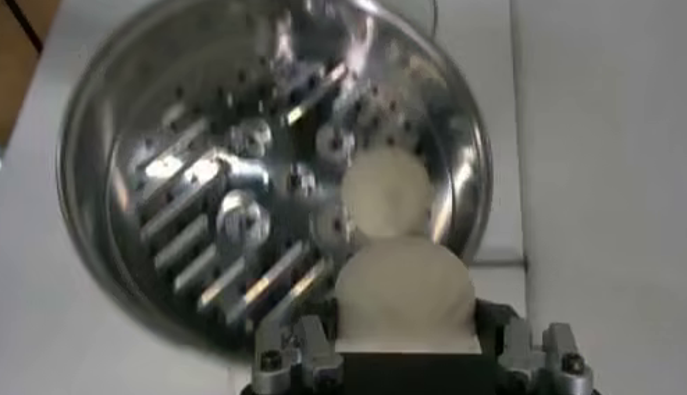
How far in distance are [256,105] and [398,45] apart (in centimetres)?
13.4

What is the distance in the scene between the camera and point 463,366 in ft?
0.501

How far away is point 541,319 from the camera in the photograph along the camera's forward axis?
1.689ft

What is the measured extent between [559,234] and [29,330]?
21.81 inches

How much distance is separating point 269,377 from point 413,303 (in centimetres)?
9.6

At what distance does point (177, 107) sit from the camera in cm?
39.8

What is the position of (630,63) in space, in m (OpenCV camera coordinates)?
(0.275, -0.129, 0.412)

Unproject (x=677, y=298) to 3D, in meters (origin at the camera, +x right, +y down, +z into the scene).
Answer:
(0.259, 0.078, 0.328)

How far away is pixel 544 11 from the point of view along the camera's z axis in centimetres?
59.9

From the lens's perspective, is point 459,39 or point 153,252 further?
point 459,39

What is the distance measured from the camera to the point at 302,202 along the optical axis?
0.386 meters

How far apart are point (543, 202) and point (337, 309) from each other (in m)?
0.404

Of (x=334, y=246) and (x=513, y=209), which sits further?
(x=513, y=209)

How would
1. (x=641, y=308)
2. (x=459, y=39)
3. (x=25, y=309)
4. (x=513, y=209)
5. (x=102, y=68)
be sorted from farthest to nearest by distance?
(x=459, y=39) → (x=513, y=209) → (x=25, y=309) → (x=641, y=308) → (x=102, y=68)

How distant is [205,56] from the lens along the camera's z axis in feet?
1.360

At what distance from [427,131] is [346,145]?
76mm

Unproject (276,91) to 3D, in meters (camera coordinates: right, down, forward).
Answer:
(-0.059, -0.095, 0.416)

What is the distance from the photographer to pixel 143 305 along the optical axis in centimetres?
32.7

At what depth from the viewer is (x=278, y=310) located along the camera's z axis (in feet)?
1.165

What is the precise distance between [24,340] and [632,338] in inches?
21.94

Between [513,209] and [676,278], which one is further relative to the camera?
[513,209]

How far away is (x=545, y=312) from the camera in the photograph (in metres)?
0.510

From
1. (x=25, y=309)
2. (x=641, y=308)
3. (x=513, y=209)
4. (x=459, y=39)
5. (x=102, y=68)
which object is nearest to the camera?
(x=102, y=68)
